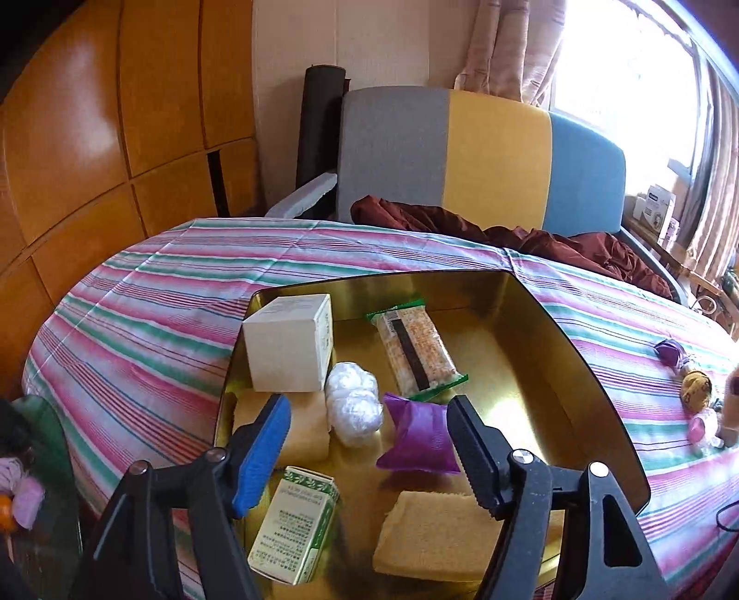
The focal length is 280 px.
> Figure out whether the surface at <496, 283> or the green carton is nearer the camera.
The green carton
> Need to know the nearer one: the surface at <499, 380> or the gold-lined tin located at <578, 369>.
The gold-lined tin located at <578, 369>
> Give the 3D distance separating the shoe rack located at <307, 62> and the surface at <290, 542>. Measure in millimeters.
Not in the image
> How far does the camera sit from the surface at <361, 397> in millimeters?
182 mm
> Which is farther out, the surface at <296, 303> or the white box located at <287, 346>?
The surface at <296, 303>
